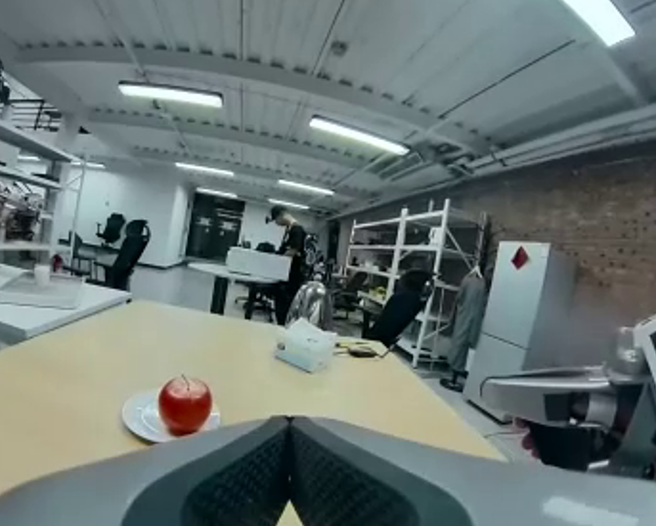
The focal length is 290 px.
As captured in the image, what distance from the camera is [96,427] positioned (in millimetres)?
285

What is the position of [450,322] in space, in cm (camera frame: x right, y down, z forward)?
(136.8, 64.3, 311.4)

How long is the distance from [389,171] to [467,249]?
1709 millimetres

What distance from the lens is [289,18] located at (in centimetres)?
187.5

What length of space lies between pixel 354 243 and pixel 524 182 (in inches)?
107.70

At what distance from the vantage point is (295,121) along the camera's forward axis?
3.717 m

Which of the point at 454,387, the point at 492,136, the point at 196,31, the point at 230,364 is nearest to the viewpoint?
the point at 230,364

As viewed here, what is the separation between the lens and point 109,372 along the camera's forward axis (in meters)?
0.432

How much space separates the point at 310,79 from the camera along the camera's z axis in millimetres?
2613

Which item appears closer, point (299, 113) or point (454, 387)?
point (454, 387)

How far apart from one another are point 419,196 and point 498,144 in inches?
63.62

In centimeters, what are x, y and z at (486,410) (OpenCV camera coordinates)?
(141.0, 124.7, 222.9)

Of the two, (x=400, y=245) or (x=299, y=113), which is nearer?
(x=299, y=113)

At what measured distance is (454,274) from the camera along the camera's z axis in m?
3.701

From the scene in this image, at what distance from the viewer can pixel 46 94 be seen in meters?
2.383

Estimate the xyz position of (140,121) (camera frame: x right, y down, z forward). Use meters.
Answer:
(-2.807, -2.247, 3.658)

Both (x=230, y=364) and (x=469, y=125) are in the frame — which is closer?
(x=230, y=364)

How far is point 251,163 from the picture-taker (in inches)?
187.89

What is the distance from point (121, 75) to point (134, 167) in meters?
1.923

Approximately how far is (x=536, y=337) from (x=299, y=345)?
7.295 ft

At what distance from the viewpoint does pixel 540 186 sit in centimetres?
269.9

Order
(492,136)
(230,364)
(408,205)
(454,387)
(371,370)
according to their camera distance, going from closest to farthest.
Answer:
(230,364) → (371,370) → (454,387) → (492,136) → (408,205)

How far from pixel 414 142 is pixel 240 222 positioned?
3123 millimetres
